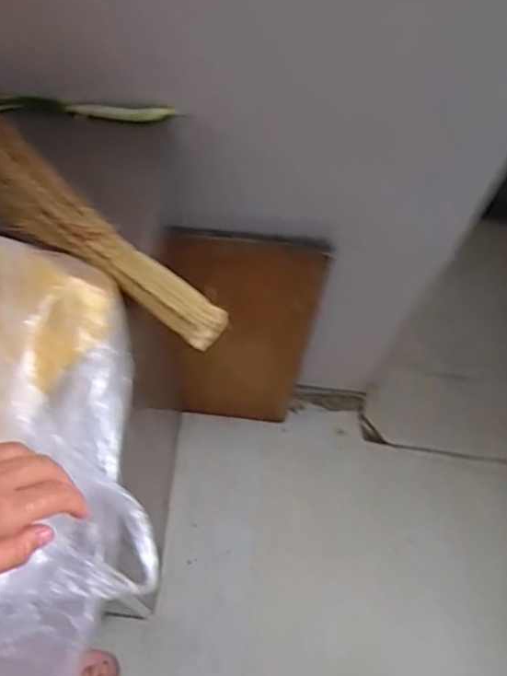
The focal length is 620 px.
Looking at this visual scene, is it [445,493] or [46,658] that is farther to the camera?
[445,493]

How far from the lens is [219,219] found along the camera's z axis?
825mm

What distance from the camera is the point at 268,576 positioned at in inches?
48.19

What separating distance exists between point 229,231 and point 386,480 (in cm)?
70.8

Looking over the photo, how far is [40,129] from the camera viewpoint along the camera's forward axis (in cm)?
67.0

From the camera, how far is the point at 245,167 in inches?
29.93

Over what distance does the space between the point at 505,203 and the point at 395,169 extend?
734 millimetres

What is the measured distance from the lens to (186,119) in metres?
0.679

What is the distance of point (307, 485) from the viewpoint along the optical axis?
1.300 meters

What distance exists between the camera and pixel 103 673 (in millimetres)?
1055

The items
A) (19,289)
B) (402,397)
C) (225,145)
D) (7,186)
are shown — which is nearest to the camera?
(19,289)

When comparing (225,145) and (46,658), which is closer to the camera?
(46,658)

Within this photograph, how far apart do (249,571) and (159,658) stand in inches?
9.08

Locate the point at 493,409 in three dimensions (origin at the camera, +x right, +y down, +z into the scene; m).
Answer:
(0.493, 0.150, 1.390)

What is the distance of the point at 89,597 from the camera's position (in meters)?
0.419

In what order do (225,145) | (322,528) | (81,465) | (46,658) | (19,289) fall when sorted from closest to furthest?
(46,658), (81,465), (19,289), (225,145), (322,528)

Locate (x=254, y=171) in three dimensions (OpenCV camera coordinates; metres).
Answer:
(-0.002, -0.202, 0.768)

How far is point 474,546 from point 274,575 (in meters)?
0.394

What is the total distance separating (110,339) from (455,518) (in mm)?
1013

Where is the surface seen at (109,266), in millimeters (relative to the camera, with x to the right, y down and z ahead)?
(-132, -65, 554)

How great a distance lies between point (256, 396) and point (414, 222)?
535 mm

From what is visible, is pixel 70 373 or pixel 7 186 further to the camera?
pixel 7 186

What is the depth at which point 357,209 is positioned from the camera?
2.689 ft
